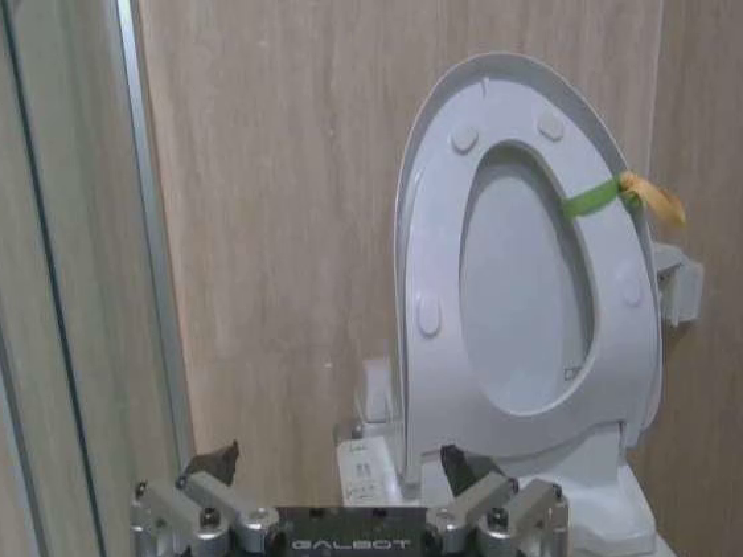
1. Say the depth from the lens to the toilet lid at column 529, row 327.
68.9 cm
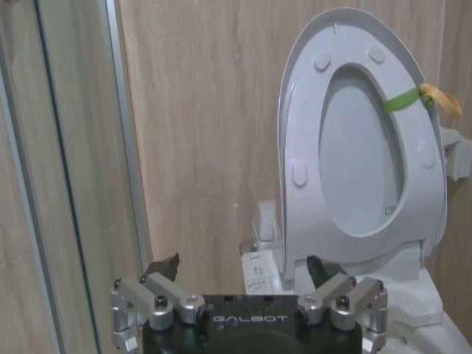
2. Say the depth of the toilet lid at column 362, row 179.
68.8 cm
